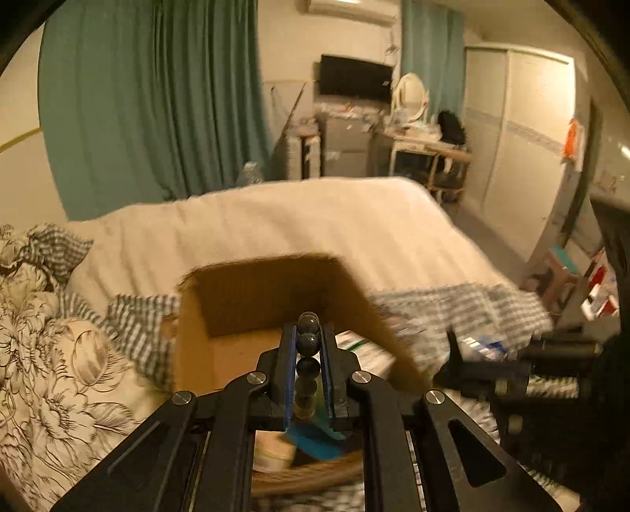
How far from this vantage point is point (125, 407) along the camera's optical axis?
0.693 ft

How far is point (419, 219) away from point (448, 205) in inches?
86.99

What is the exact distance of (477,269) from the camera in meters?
0.527

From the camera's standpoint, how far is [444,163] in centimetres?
210.3

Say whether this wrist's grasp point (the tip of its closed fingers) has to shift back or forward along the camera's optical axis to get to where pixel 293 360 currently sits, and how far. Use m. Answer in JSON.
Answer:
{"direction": "back", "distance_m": 0.036}

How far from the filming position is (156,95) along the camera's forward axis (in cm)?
143.2

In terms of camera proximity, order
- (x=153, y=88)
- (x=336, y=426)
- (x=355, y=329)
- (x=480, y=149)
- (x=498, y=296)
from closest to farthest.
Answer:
(x=336, y=426) → (x=355, y=329) → (x=498, y=296) → (x=153, y=88) → (x=480, y=149)

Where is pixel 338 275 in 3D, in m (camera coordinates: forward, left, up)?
(0.354, -0.047, -0.010)

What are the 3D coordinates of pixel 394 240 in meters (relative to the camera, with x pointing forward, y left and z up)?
(0.584, -0.223, 0.073)

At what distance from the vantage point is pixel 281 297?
38.4 centimetres

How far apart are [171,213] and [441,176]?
87.76 inches

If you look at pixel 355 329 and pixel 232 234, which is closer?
pixel 355 329

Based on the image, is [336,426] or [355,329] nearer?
[336,426]

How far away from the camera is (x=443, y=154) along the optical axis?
1.496 meters

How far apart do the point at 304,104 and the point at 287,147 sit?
0.589 meters

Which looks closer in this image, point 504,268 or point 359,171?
point 504,268

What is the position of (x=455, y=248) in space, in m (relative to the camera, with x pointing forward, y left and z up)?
(0.598, -0.424, 0.059)

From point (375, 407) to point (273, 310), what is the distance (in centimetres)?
34.0

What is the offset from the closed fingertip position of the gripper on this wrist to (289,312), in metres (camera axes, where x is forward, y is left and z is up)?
(0.277, 0.028, -0.038)

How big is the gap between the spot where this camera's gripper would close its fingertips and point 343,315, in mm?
229

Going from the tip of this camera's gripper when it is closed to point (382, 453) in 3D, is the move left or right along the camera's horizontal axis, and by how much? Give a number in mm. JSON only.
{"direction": "right", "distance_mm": 20}

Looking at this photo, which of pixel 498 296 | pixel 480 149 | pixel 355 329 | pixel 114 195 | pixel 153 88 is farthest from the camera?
pixel 480 149

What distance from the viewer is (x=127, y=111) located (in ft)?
3.449

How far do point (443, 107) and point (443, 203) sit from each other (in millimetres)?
1167

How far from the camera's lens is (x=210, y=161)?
2.173 m

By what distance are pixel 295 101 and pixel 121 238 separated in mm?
2085

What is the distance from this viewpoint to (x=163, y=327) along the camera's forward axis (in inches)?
15.42
